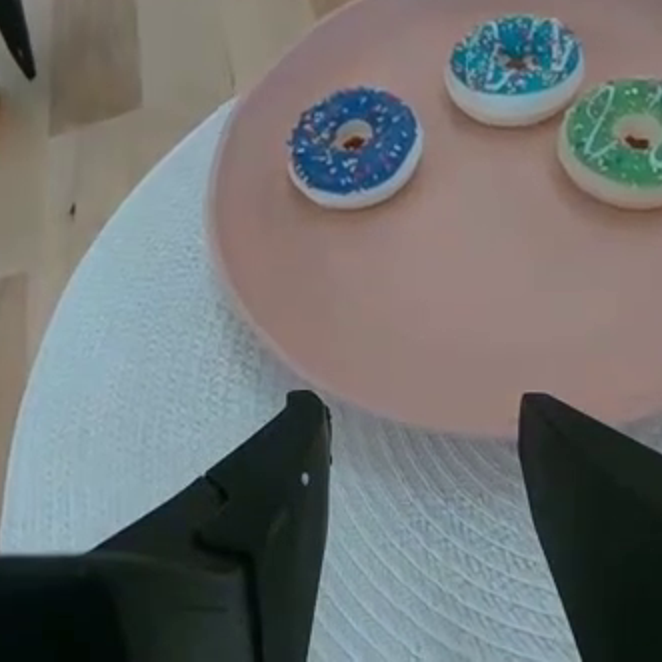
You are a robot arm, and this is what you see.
[request] A person stands opposite the camera, facing it. Is 'reach right from the blue iced donut near x=355, y=135' the right advice for getting the mini green donut near x=639, y=131?
[reply] no
[request] Scanning the photo from right to left, which object comes up first: the blue iced donut near x=355, y=135 or the mini green donut near x=639, y=131?
[reply] the mini green donut
[request] If the photo were rotated 360 degrees, which side would the pink plate near x=467, y=295 end up on, left or right?
[reply] right
